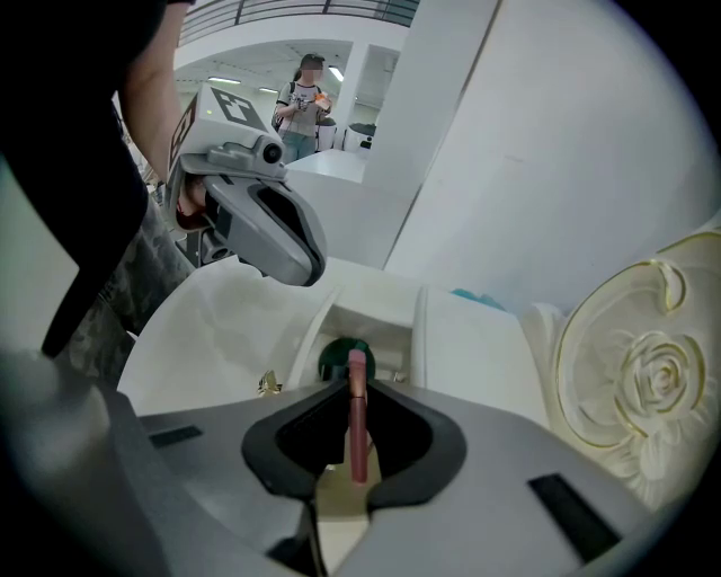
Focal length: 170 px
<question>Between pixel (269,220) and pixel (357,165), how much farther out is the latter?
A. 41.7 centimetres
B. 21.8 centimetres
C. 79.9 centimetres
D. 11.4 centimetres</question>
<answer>C.</answer>
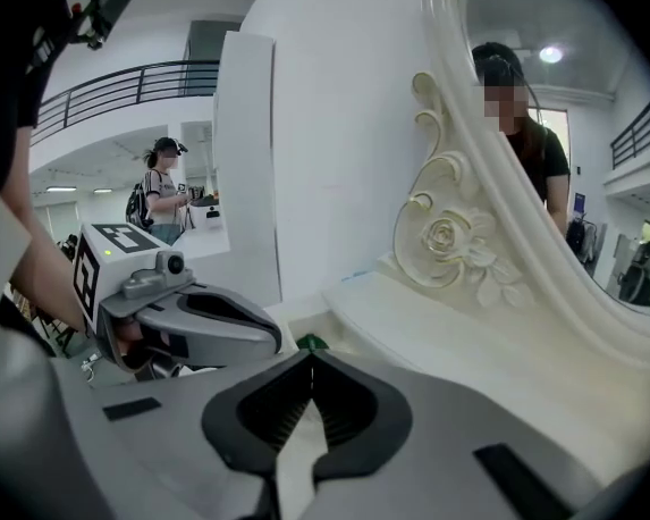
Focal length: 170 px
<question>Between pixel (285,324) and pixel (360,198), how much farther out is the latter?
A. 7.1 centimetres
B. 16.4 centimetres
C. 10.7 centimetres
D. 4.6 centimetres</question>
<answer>B.</answer>
